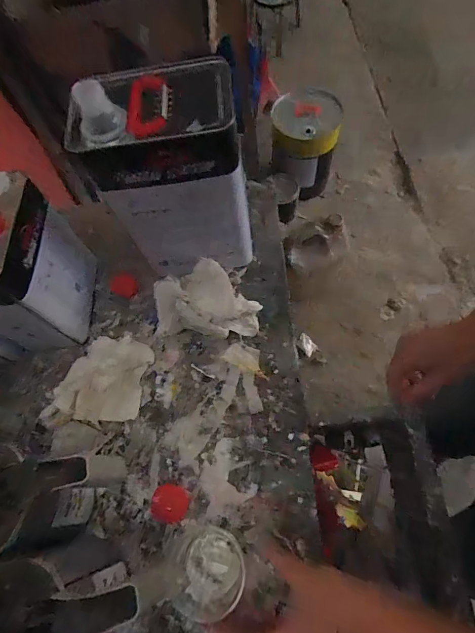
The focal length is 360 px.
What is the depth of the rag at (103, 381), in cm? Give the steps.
Edge pixels: (40, 419), (152, 350)
True size ≈ 18.2 cm
Apparent size = sqrt((152 - 40)^2 + (419 - 350)^2) = 132 px
Depth = focal length * true size / apparent size = 360 * 18.2 / 132 = 49.6 cm
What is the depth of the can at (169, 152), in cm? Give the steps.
Edge pixels: (161, 65), (160, 275)
True size ≈ 27.9 cm
Apparent size = sqrt((161 - 160)^2 + (275 - 65)^2) = 210 px
Depth = focal length * true size / apparent size = 360 * 27.9 / 210 = 47.8 cm
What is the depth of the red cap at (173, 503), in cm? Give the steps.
Edge pixels: (170, 483), (170, 524)
True size ≈ 4.9 cm
Apparent size = 524 - 483 = 41 px
Depth = focal length * true size / apparent size = 360 * 4.9 / 41 = 43.0 cm
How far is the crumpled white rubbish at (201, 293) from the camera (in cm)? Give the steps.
Edge pixels: (155, 306), (261, 306)
True size ≈ 15.6 cm
Apparent size = 261 - 155 = 106 px
Depth = focal length * true size / apparent size = 360 * 15.6 / 106 = 53.0 cm
